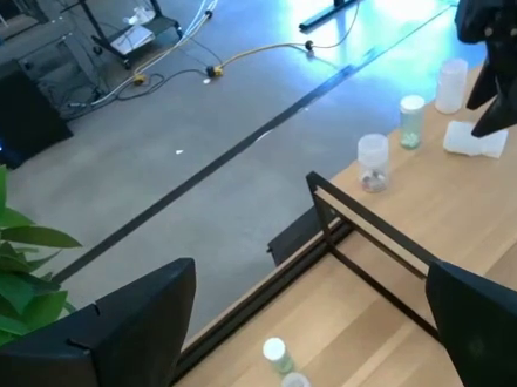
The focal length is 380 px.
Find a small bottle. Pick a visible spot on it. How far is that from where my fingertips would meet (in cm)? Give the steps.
Where the fingertips would meet: pixel (313, 280), depth ≈ 11.0 cm
Small bottle: pixel (413, 103), depth ≈ 42.2 cm
Forward = object depth − fingertip depth = 42.2 − 11.0 = 31.2 cm
Right of the fingertips ≈ 14.1 cm
Down from the fingertips ≈ -14.3 cm
Distance = √(forward² + right² + down²) = √(31.2² + 14.1² + (-14.3)²) = 37.1 cm
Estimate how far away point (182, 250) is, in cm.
173.8
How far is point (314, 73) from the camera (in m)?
2.426
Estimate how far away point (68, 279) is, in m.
1.768
